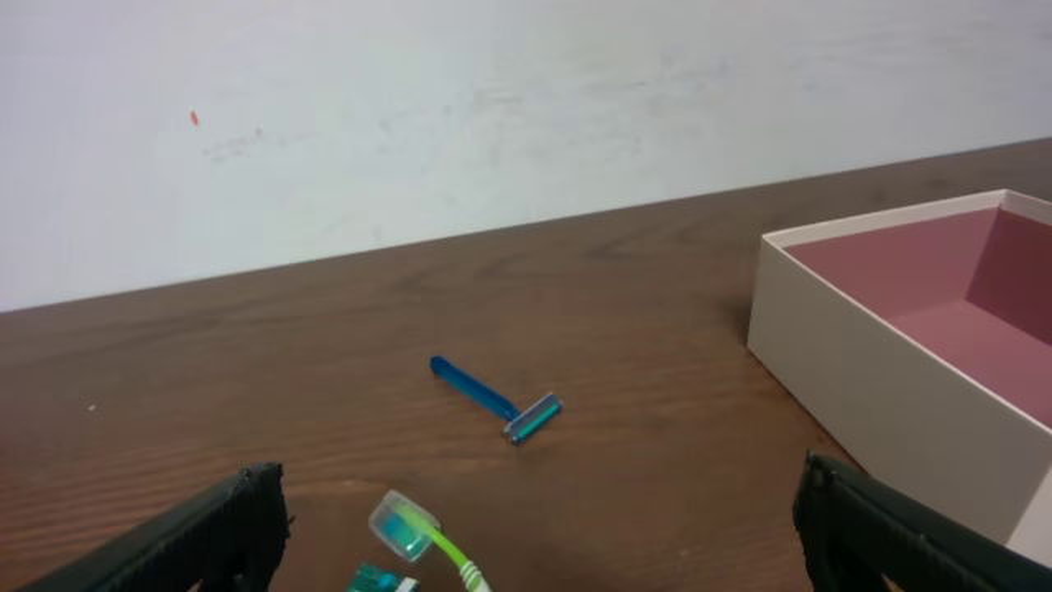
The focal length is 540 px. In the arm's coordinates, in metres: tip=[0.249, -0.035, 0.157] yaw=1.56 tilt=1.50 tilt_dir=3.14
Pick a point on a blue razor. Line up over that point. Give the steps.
Blue razor: at (492, 397)
Where the gripper would land: below the picture
Offset right in the picture ≈ -0.036 m
Offset up in the picture ≈ 0.212 m
Picture right, in the arm's axes = (cos(yaw), sin(yaw)) = (cos(1.56), sin(1.56)) = (0.011, 1.000)
Picture up, in the arm's axes = (-sin(yaw), cos(yaw)) = (-1.000, 0.011)
Move = offset right × picture right + offset up × picture up = -0.036 × (0.011, 1.000) + 0.212 × (-1.000, 0.011) = (-0.212, -0.034) m
New position = tip + move = (0.249, -0.035) + (-0.212, -0.034) = (0.037, -0.069) m
Length of the move = √((-0.212)² + (-0.034)²) = 0.215 m
Lined up before the move (within 0.02 m)? 0.215 ≥ 0.02, so no
